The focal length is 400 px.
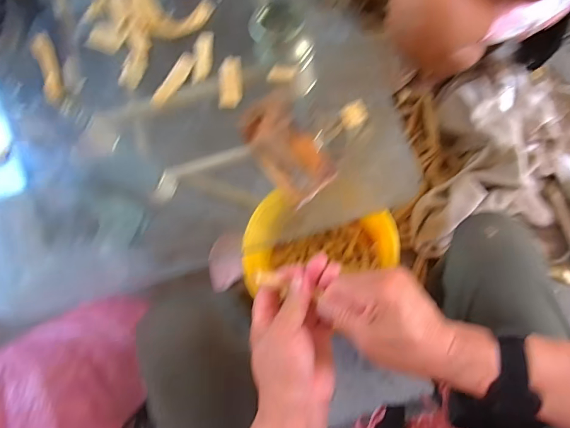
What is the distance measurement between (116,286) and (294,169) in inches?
21.85

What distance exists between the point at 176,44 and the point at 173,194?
0.380 meters

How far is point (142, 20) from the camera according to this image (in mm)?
548

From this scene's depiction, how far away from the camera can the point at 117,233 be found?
83.3cm

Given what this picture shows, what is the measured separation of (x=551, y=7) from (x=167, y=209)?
31.59 inches

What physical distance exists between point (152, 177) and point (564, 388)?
836mm

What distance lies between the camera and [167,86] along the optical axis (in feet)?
1.693

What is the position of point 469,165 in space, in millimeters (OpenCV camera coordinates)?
(370, -98, 756)

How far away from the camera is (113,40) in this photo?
1.859 ft

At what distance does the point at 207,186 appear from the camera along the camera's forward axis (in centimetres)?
89.0

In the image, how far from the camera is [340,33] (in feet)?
2.706

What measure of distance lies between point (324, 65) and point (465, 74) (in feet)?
1.055

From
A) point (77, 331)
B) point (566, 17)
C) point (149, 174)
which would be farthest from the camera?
point (149, 174)

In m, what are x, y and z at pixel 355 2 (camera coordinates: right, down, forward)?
(0.170, -0.503, 0.923)

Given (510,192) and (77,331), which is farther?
(77,331)

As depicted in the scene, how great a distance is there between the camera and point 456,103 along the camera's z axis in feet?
2.676

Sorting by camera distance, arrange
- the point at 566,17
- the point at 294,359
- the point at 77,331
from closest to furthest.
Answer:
the point at 294,359
the point at 566,17
the point at 77,331

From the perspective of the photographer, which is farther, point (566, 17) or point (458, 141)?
point (458, 141)

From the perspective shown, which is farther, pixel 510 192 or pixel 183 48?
pixel 510 192

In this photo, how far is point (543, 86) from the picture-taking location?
32.64 inches

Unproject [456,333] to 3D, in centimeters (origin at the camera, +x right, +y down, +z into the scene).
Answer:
(13.7, 9.5, 30.5)

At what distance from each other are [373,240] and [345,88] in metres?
0.344

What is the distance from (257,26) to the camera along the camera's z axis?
0.536 m
